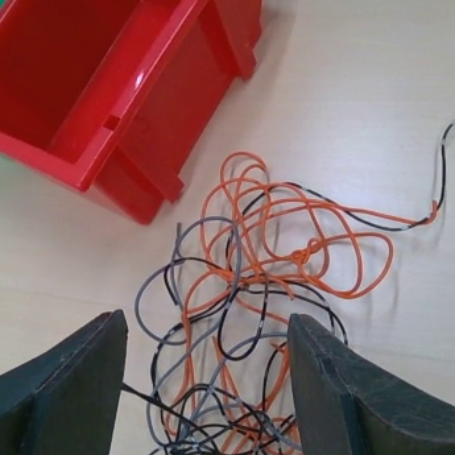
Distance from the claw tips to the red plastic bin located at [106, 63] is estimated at 0.264m.
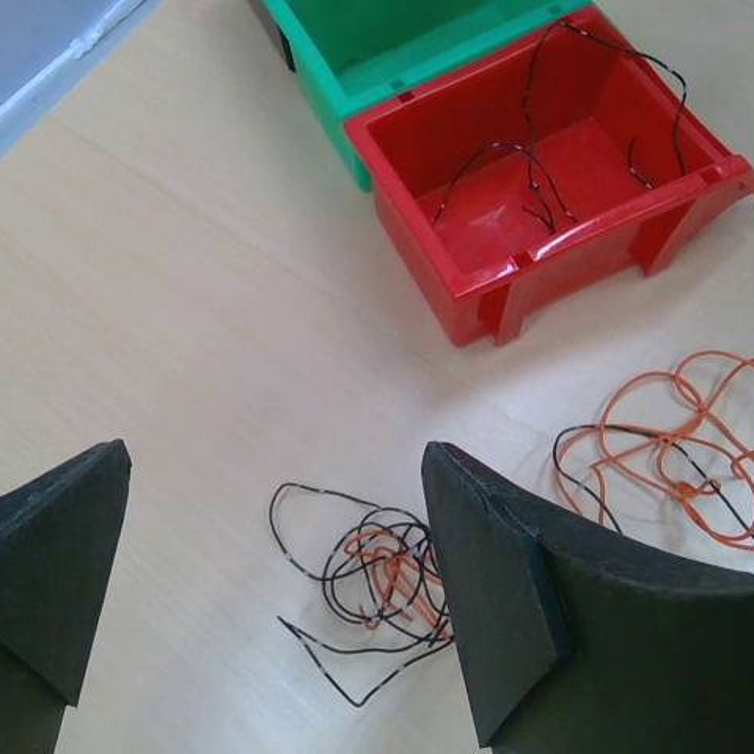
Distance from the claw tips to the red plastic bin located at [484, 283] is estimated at 0.155m.
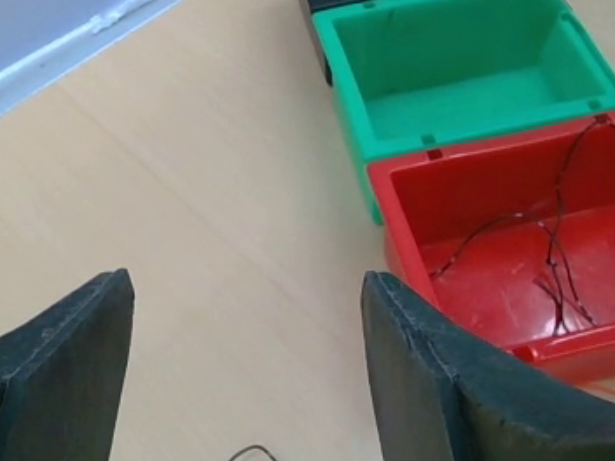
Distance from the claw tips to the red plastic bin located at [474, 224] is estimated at 0.270m.
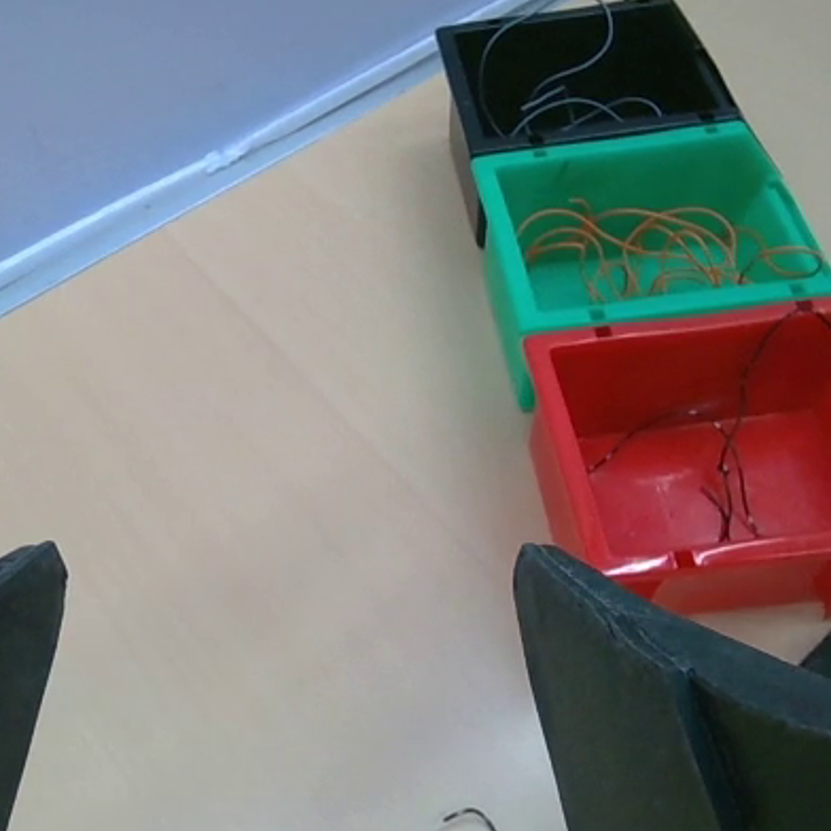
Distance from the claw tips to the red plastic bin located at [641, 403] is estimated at 0.302m.
